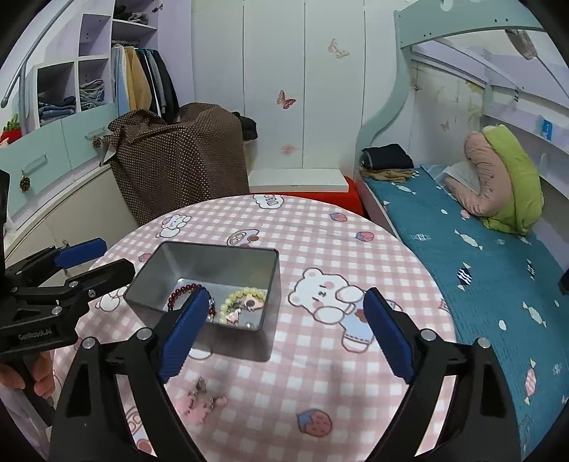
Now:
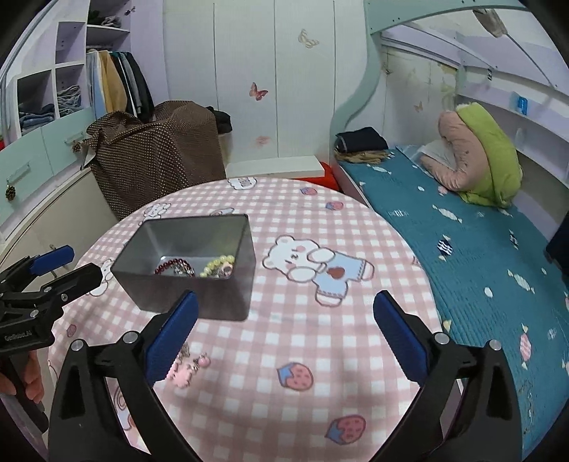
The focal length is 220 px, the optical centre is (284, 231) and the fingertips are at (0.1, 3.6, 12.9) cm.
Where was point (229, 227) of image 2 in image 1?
[257, 260]
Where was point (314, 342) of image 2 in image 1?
[337, 390]
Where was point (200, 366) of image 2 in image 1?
[216, 406]
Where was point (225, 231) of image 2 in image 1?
[252, 263]
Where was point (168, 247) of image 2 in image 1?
[187, 269]
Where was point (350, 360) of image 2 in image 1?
[370, 409]
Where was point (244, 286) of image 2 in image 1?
[268, 324]
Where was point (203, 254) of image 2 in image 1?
[225, 282]
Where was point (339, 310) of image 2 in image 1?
[365, 357]
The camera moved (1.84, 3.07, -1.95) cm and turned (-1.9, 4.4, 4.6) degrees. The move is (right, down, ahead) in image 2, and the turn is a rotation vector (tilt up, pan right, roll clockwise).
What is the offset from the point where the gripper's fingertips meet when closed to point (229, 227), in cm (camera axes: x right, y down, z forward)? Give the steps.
Same point in image 1: (257, 260)
Lens distortion: small
With the camera's turn undone = (257, 260) rotated by (1.9, -4.4, -4.6) degrees = (242, 256)
Shift in y = 256 - 227 = 29 px
Pixels from centre = 256 - 231 = 25 px
Depth = (focal length * move down - pixels from centre * move ahead) / shift = (220 * 3.07 - 25 * (-1.95)) / 29 = (675.4 - (-48.75)) / 29 = 724.15 / 29 = 25.0 cm
Right of the camera = (x - centre x) * depth / focal length = (229 - 284) * 25.0 / 220 = -6.2 cm
Down from the camera = (y - centre y) * depth / focal length = (227 - 231) * 25.0 / 220 = -0.5 cm
Offset = (right, down, depth) - fingertips = (-6.2, -0.5, 25.0) - (0.1, 3.6, 12.9) = (-6.3, -4.1, 12.1) cm
Between the fingers? no
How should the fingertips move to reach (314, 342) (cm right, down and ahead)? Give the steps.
Same point in image 1: (337, 390)
Lens distortion: too large to triangulate
Depth ~ 18.4 cm
Right of the camera ~ 2.8 cm
Down from the camera ~ 10.4 cm
Offset = (right, down, depth) - fingertips = (2.8, 10.4, 18.4) - (0.1, 3.6, 12.9) = (2.7, 6.8, 5.5) cm
Between the fingers? no
